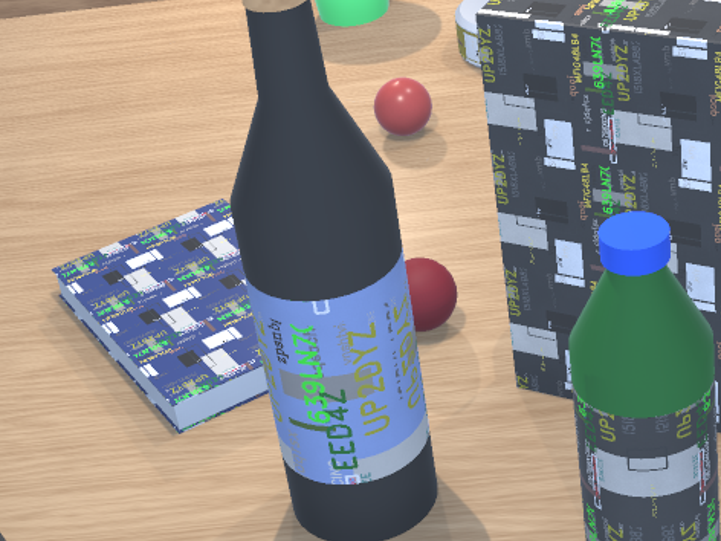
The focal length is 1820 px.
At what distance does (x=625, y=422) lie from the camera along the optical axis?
0.789 metres

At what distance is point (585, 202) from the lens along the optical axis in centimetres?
90.3

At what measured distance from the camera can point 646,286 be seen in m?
0.770

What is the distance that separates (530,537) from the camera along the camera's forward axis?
0.898 meters

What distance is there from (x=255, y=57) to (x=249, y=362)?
10.53 inches

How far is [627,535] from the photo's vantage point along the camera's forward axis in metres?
0.827

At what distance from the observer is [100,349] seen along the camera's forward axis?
1085 mm

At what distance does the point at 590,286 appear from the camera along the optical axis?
93.2 centimetres

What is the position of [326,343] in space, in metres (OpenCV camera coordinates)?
(-0.016, 0.034, 0.841)

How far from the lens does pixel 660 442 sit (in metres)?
0.793

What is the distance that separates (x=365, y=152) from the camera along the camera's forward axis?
821 millimetres

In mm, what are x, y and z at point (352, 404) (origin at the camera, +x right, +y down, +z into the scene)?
(-4, 63, 861)

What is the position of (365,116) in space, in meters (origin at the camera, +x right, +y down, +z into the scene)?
(0.004, -0.108, 1.278)

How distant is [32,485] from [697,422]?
1.248 ft
